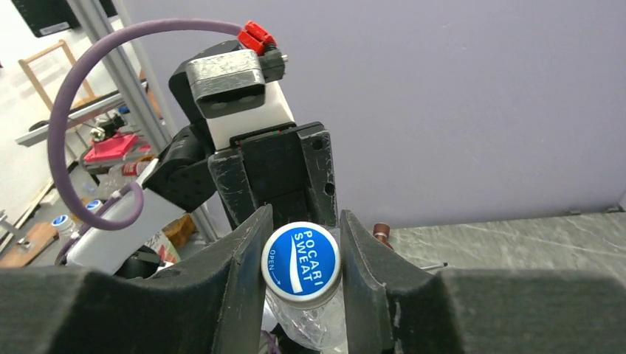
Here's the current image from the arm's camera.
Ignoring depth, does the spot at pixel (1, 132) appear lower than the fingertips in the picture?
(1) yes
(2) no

(2)

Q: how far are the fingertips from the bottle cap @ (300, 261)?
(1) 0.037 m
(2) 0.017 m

(1)

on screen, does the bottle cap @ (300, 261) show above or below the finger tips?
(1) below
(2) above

(1)

